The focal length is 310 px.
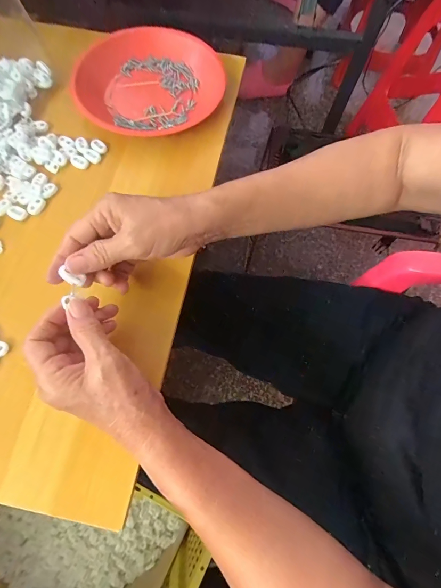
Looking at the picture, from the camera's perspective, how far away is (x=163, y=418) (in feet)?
0.831

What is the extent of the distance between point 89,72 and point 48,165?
0.144 meters

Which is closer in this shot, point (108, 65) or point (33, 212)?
point (33, 212)

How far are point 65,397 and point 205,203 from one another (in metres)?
0.189

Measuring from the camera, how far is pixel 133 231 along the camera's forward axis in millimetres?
258

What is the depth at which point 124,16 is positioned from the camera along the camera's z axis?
0.983 m

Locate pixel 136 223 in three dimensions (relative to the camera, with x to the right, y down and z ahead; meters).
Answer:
(-0.070, -0.059, 0.258)

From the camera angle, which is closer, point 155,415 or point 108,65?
point 155,415

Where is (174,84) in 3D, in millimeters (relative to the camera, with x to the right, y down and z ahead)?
(-64, -290, 432)

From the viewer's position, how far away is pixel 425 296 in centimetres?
45.9

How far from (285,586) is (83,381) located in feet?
0.665

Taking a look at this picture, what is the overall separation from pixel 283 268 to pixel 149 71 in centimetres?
59.7

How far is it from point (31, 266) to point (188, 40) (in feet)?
1.220

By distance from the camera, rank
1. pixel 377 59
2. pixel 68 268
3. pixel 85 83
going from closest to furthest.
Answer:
1. pixel 68 268
2. pixel 85 83
3. pixel 377 59

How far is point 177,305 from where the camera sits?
33.8 centimetres

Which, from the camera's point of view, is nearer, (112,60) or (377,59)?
(112,60)

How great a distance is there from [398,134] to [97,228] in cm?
28.8

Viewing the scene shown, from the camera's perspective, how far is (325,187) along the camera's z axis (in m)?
0.297

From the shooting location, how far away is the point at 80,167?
1.249 ft

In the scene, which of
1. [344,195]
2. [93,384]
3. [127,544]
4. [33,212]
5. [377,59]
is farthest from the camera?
[377,59]

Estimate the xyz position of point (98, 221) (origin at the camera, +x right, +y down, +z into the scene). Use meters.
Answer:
(-0.105, -0.062, 0.266)

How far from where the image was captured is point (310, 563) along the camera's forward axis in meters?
0.228

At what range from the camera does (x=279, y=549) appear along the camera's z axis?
0.228 metres
